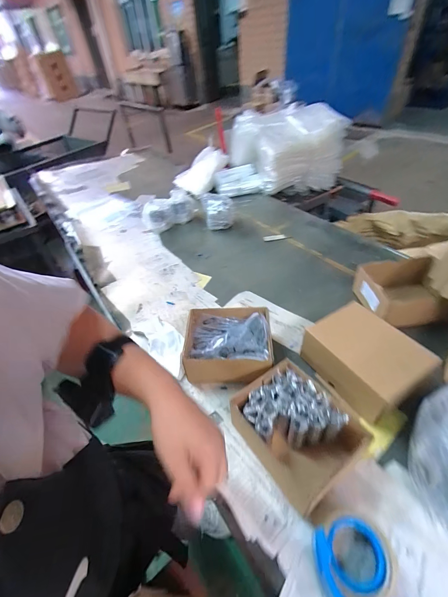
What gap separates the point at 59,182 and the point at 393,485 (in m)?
1.938

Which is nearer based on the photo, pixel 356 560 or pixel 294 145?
pixel 356 560

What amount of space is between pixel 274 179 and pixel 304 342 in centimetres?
84.4

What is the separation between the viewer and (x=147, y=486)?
0.503 m

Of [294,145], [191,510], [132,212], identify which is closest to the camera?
[191,510]

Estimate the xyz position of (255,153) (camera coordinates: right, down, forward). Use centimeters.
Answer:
(14.9, -68.1, 128.3)

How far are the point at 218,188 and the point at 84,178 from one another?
0.960m

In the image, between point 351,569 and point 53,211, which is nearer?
point 351,569

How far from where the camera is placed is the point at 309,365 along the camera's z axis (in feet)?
1.972

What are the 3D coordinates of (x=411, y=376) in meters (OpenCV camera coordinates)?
(0.327, 0.136, 0.475)

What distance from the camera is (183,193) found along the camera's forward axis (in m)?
1.087

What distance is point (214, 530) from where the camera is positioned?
97.1 centimetres

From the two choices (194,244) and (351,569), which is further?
(194,244)

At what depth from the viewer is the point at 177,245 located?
1010 mm

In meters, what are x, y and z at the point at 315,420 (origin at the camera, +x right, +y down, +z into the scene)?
(0.149, 0.198, 0.442)

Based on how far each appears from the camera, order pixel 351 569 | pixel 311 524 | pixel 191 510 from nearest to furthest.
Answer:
1. pixel 191 510
2. pixel 351 569
3. pixel 311 524

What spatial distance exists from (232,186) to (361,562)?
48.61 inches

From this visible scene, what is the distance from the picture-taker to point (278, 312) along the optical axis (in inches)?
29.16

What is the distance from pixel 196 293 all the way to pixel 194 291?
0.012 metres

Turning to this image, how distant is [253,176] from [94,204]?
0.780m

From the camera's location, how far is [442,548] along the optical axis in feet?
1.243

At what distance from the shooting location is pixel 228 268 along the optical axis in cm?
90.2

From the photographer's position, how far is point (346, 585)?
33.3 cm
